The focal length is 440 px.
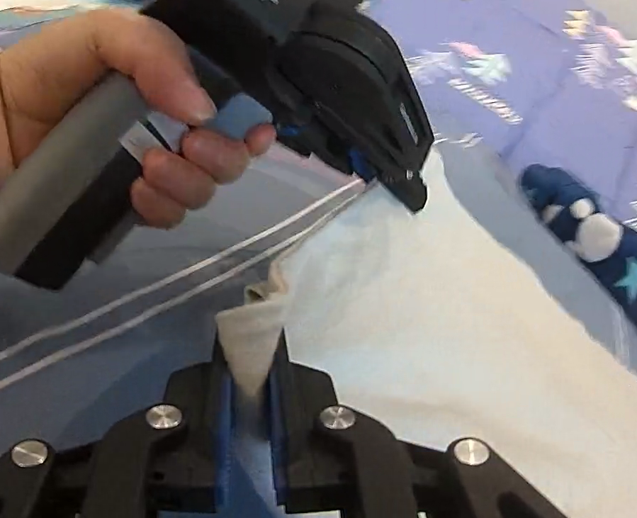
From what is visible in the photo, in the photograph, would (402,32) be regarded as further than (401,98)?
Yes

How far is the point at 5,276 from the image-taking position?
17.4cm

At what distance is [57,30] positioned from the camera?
0.350 ft

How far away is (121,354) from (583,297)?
433 millimetres

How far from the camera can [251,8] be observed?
107mm

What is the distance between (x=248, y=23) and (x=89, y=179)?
0.068m

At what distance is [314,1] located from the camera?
12.2 cm

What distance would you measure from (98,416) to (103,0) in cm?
90.5

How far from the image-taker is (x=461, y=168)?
0.488 m

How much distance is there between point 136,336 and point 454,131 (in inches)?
25.60

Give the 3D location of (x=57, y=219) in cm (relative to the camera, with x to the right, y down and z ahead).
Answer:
(-7.9, -1.1, 11.5)

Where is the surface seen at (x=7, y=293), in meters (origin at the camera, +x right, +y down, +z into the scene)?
(-0.146, 0.020, 0.169)

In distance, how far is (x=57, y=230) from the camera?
0.116 m

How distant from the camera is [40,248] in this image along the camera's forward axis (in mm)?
114

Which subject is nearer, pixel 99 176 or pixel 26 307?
pixel 99 176

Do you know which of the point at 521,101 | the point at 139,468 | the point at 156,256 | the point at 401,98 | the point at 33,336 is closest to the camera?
the point at 139,468

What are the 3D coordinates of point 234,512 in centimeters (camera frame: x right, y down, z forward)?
(-2.8, 10.1, 14.8)

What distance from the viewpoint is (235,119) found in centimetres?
14.7

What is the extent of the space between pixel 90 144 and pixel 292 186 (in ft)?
0.709

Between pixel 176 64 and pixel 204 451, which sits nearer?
pixel 204 451

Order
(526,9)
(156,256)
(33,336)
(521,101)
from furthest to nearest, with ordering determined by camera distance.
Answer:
(526,9)
(521,101)
(156,256)
(33,336)

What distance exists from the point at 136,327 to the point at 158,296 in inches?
0.91

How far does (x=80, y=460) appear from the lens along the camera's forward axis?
6.5cm
